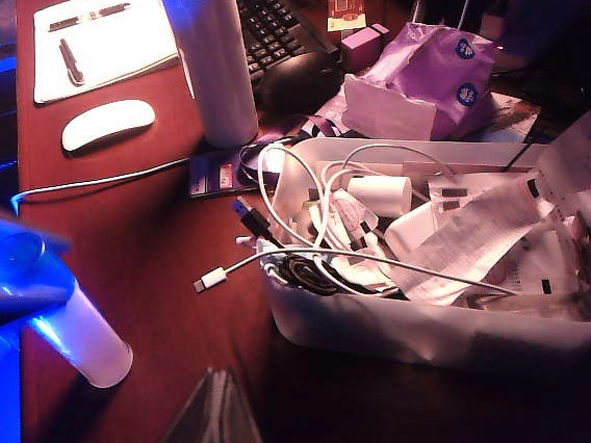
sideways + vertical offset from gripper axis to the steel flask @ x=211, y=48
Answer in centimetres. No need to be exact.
Left by 5 cm, down by 4 cm
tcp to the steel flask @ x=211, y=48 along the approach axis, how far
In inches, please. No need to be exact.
15 in
